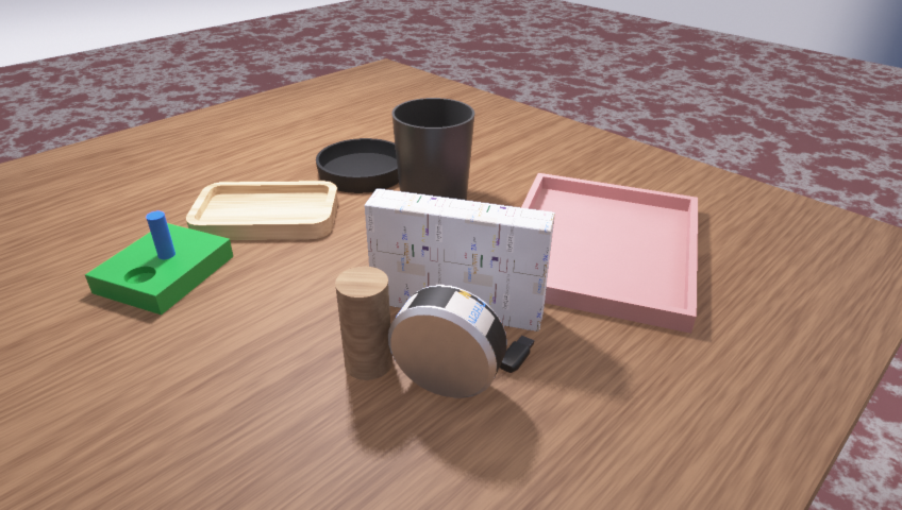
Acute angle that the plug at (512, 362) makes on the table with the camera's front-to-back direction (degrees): 31
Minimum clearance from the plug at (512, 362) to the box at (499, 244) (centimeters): 1.6
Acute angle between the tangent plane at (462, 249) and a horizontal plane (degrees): 90
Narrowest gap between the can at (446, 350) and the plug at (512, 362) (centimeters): 1.5
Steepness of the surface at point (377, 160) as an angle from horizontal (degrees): 0
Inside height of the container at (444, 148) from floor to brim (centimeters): 10.6
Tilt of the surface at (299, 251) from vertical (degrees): 90
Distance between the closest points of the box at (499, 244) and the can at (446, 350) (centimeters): 5.7
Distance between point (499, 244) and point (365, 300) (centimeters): 12.1
